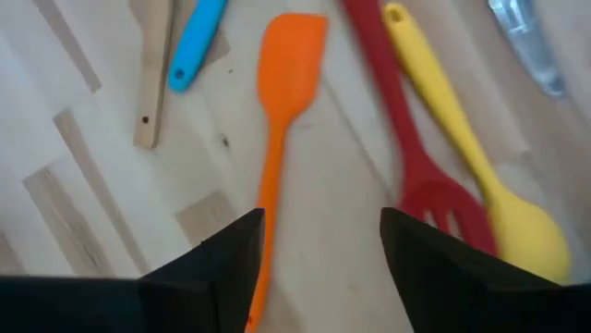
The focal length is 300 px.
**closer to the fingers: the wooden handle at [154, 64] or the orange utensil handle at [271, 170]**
the orange utensil handle

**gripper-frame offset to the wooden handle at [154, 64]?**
left 104 mm / up 51 mm / forward 113 mm

